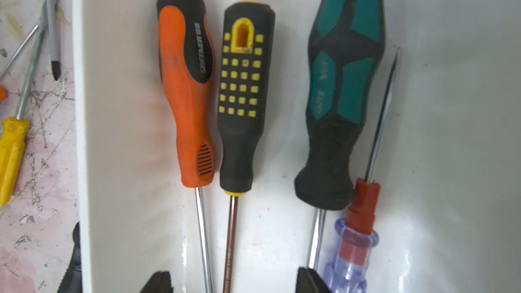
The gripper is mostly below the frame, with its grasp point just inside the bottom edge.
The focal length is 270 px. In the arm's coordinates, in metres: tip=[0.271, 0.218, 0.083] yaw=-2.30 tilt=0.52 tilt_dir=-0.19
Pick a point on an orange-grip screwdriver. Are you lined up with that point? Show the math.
Orange-grip screwdriver: pixel (188, 85)
Going straight down, the gripper lands at: (263, 220)
Error right in the picture ≈ -0.035 m
Error up in the picture ≈ 0.072 m
Picture right, in the arm's axes = (cos(yaw), sin(yaw)) = (cos(-2.30), sin(-2.30)) = (-0.666, -0.746)
Picture up, in the arm's axes = (-sin(yaw), cos(yaw)) = (0.746, -0.666)
Move = error right × picture right + error up × picture up = -0.035 × (-0.666, -0.746) + 0.072 × (0.746, -0.666) = (0.077, -0.022) m
Target = tip + move = (0.271, 0.218) + (0.077, -0.022) = (0.348, 0.196) m
Distance to move = √(0.077² + (-0.022)²) = 0.080 m
Lined up (within 0.02 m)? 0.080 ≥ 0.02, so no
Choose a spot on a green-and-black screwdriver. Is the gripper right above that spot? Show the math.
Green-and-black screwdriver: pixel (341, 76)
Going straight down, the gripper lands at: (263, 220)
Error right in the picture ≈ 0.039 m
Error up in the picture ≈ 0.074 m
Picture right, in the arm's axes = (cos(yaw), sin(yaw)) = (cos(-2.30), sin(-2.30)) = (-0.666, -0.746)
Picture up, in the arm's axes = (-sin(yaw), cos(yaw)) = (0.746, -0.666)
Move = error right × picture right + error up × picture up = 0.039 × (-0.666, -0.746) + 0.074 × (0.746, -0.666) = (0.029, -0.078) m
Target = tip + move = (0.271, 0.218) + (0.029, -0.078) = (0.300, 0.140) m
Distance to move = √(0.029² + (-0.078)²) = 0.083 m
Lined up (within 0.02 m)? 0.083 ≥ 0.02, so no
